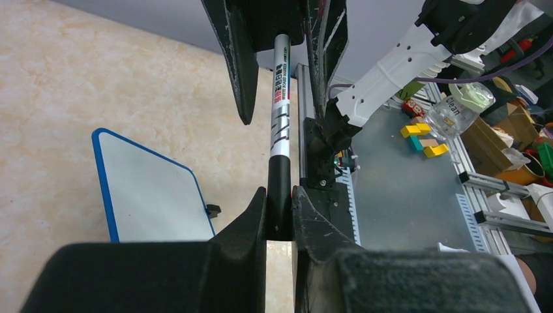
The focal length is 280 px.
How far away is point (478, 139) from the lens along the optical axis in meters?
1.474

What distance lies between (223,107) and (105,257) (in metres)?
0.638

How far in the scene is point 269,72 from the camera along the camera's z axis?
77.6cm

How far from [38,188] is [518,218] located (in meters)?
1.095

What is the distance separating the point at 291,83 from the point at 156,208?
55.0 centimetres

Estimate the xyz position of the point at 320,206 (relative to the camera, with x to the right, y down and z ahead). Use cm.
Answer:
(8.2, 10.4, 58.9)

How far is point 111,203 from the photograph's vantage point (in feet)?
0.914

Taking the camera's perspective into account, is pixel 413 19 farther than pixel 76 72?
Yes

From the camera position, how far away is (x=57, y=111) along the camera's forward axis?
0.499 metres

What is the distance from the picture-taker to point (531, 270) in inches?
29.94

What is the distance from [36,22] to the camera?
58.6 centimetres

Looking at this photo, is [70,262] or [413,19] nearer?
[70,262]

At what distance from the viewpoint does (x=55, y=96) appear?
514 millimetres

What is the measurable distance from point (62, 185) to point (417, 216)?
2.372ft

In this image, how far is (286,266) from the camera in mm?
501

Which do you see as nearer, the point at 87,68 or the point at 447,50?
the point at 447,50

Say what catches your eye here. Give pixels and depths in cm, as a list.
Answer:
- board (150,189): 35.4 cm
- marker (280,124): 15.1 cm

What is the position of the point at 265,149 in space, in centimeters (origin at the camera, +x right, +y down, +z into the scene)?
(-3.4, -1.7, 62.7)
